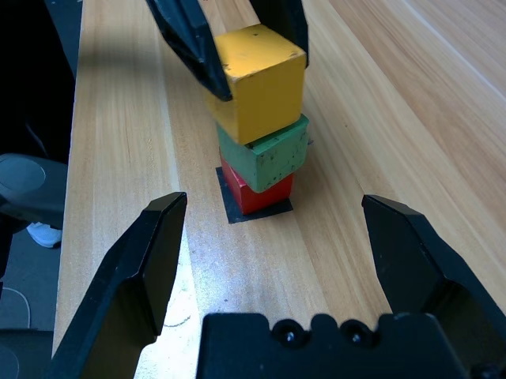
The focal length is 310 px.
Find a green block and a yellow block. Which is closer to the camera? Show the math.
Green block: pixel (264, 161), depth ≈ 17.5 cm
Yellow block: pixel (264, 65), depth ≈ 14.7 cm
Depths: 14.7 < 17.5
Closer to the camera: yellow block
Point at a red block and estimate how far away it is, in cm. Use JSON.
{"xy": [251, 201], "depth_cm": 22.7}
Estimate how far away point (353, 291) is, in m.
0.198
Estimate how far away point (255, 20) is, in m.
0.388
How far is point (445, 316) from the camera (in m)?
0.085
